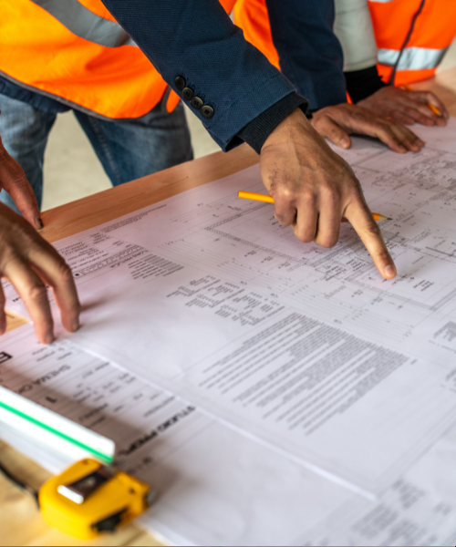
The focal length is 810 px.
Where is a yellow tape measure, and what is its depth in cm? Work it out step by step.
Location: (93, 499)
Opposite edges: (39, 503), (155, 494)
Apparent size = √((155 - 39)² + (503 - 494)²) = 116 px
True size ≈ 7.7 cm
Depth = focal length × true size / apparent size = 810 × 7.7 / 116 = 53.8 cm
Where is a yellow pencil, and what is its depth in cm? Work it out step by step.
Location: (270, 201)
Opposite edges: (237, 195), (390, 219)
Apparent size = √((390 - 237)² + (219 - 195)²) = 155 px
True size ≈ 16.7 cm
Depth = focal length × true size / apparent size = 810 × 16.7 / 155 = 87.3 cm
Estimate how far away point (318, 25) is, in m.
1.11
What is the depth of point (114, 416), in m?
0.59
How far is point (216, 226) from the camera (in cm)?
84.2
